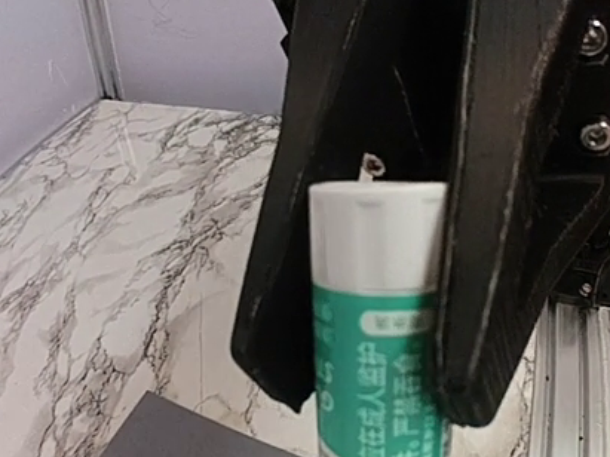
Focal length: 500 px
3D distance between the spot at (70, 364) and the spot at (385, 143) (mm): 398
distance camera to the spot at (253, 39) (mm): 711
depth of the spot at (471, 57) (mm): 63
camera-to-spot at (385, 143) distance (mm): 89
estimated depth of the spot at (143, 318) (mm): 430
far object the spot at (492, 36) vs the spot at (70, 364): spot at (70, 364)
